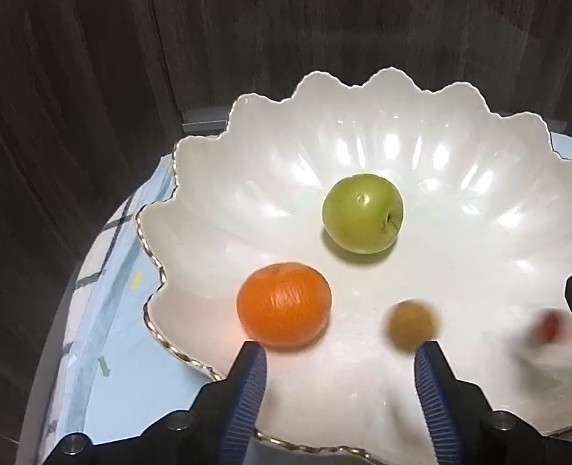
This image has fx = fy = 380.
Input: Depth reading at the spot at column 563, row 264? I need it in centimeters.
Output: roughly 19.1 cm
Input: Depth reading at the spot at column 351, row 13? I need it in centimeters.
Output: roughly 38.4 cm
Input: Depth reading at the spot at column 479, row 459? I need it in centimeters.
Output: roughly 5.9 cm
Input: Depth reading at the spot at column 132, row 82? I need it in centimeters.
Output: roughly 47.0 cm
Input: Depth reading at the spot at column 205, row 444? I need it in centimeters.
Output: roughly 7.2 cm
Input: Depth reading at the spot at column 277, row 300? I need it in centimeters.
Output: roughly 17.1 cm
